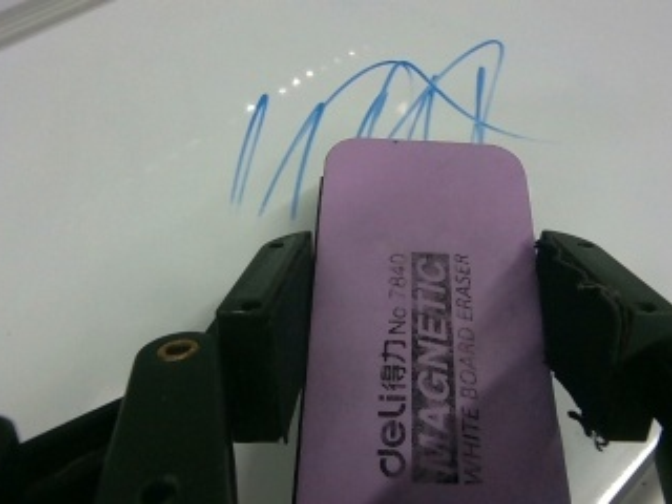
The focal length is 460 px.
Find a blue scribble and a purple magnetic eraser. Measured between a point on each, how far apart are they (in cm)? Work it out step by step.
Blue scribble: at (414, 120), depth ≈ 15.5 cm
Purple magnetic eraser: at (429, 425), depth ≈ 7.6 cm
Difference across the image ≈ 7.4 cm
Depth difference = 15.5 - 7.6 = 7.9 cm
Distance = sqrt(difference across the image^2 + depth difference^2) = sqrt(7.4^2 + 7.9^2) = 10.8 cm
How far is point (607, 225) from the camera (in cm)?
14.1
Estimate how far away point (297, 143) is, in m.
0.15
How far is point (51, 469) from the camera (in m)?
0.06
